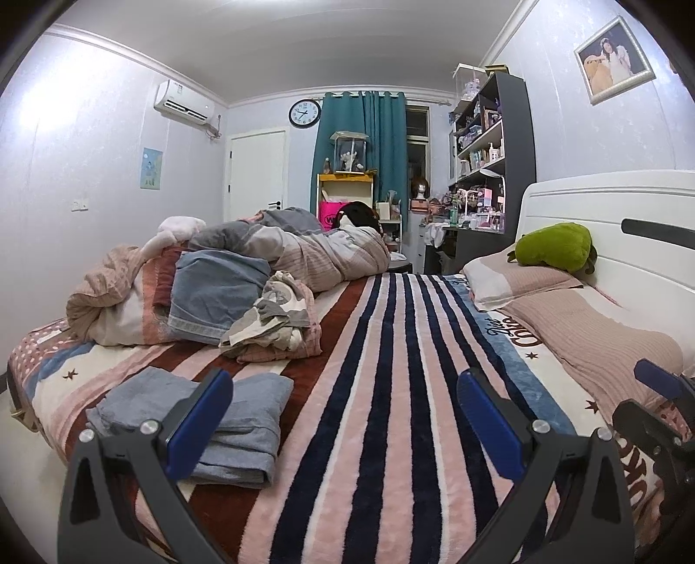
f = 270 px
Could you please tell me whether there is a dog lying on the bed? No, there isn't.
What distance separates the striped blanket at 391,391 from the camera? Roughly 1.5 feet.
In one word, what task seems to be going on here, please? Folding
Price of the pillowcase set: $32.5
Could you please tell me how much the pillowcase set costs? The pillowcase set costs $32.5.
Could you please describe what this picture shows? A bedroom seen from a robot's gripper, with a large bed covered in striped bedding, some clothes and a rumpled duvet, and a desk, shelves and teal curtains in the background.
